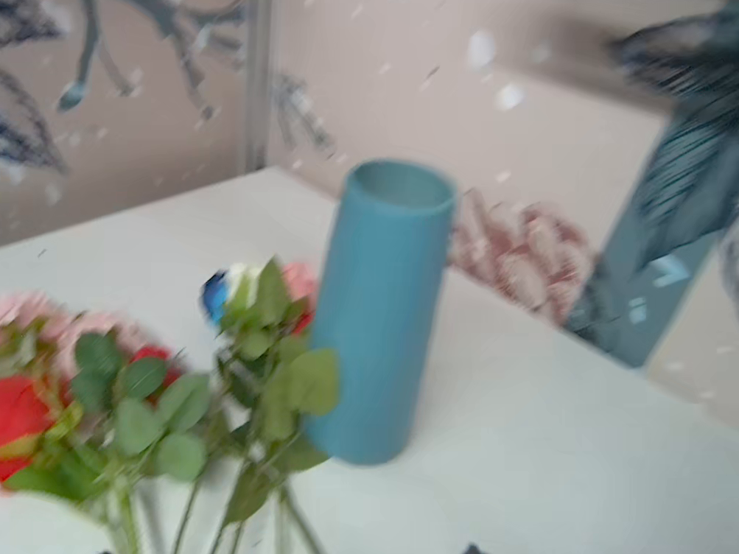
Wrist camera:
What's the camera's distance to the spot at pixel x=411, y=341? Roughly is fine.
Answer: 35 centimetres
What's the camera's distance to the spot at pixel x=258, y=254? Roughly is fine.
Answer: 63 centimetres
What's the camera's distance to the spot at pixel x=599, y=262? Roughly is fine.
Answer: 59 centimetres
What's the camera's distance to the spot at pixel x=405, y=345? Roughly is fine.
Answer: 34 centimetres
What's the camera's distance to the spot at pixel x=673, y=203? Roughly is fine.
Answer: 53 centimetres
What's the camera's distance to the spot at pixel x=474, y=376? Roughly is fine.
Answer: 52 centimetres
